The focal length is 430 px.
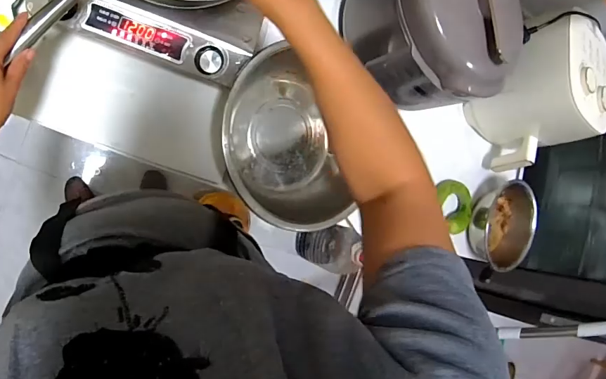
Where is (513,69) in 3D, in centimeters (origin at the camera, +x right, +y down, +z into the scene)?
(39.8, -18.5, 70.7)

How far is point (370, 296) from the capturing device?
0.319 m

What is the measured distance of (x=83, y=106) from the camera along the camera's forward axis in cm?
57.2

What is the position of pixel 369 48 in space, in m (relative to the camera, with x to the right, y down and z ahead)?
(0.117, -0.225, 0.690)

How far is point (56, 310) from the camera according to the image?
0.865ft

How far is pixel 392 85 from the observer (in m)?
0.730

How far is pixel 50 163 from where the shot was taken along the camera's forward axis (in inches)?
47.22

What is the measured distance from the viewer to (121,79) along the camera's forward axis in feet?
1.920

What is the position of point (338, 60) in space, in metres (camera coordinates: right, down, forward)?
(0.037, -0.120, 0.401)

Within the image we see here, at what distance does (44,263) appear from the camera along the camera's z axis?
355 mm

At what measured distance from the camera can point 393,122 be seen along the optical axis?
0.403 meters

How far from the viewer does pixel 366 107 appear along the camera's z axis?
1.303ft
